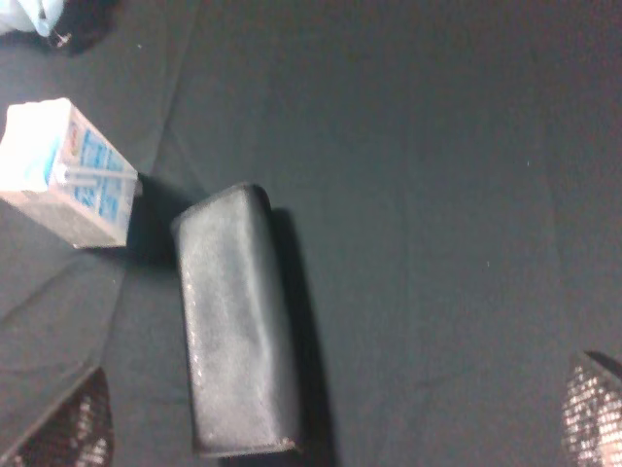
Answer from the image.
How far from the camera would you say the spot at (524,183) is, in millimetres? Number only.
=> 432
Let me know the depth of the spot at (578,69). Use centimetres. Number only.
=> 45.3
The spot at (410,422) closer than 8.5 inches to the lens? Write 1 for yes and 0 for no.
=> 0
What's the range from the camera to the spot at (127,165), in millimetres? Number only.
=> 459
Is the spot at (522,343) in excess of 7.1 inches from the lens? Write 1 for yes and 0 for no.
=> 1
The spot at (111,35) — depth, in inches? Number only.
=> 20.8
